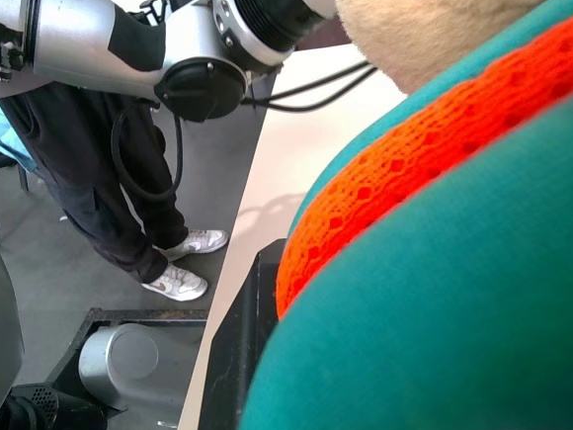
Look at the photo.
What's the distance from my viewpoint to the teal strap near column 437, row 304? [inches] ~2.0 in
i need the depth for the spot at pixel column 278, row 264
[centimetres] ~6.7 cm
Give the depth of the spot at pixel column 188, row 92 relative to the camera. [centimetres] ~26.7 cm
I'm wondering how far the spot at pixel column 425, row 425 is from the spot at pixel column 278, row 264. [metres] ~0.032 m
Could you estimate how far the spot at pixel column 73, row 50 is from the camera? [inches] ~9.3 in
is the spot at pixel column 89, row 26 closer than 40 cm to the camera yes
